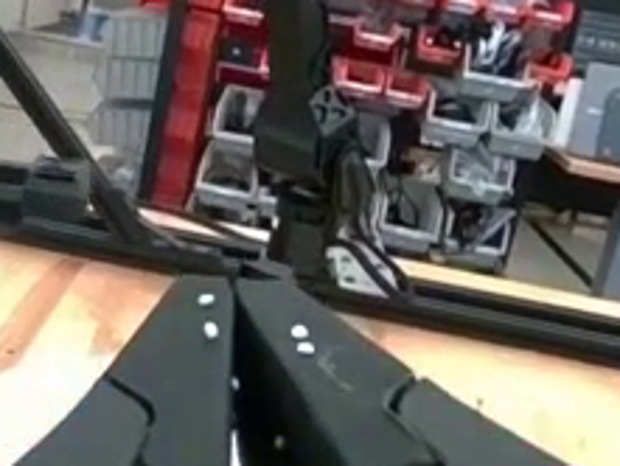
### Which of the point at (211, 400) and the point at (461, 228) is at the front, depth-wise?
(a) the point at (461, 228) (b) the point at (211, 400)
b

### Is the point at (248, 152) nearer to the point the photo was taken from than the point at (178, 242)?
(a) Yes (b) No
b

### Am I right that the point at (450, 108) is closer to the camera than the point at (79, 189), or not?
(a) Yes (b) No
b

### For this image, determine the depth of the point at (324, 136).
(a) 70.7 centimetres (b) 133.6 centimetres
a

### How far is the point at (324, 136) located from the point at (211, 400)?
(a) 31.2 centimetres (b) 132.1 centimetres (c) 64.2 centimetres (d) 272.0 centimetres
c

### Estimate the distance that separates the point at (79, 189) and the point at (461, 228).
(a) 193.3 centimetres (b) 308.8 centimetres
a

### How far do you reckon the point at (450, 108) is from the point at (248, 152)?
(a) 26.0 centimetres (b) 50.6 centimetres
b

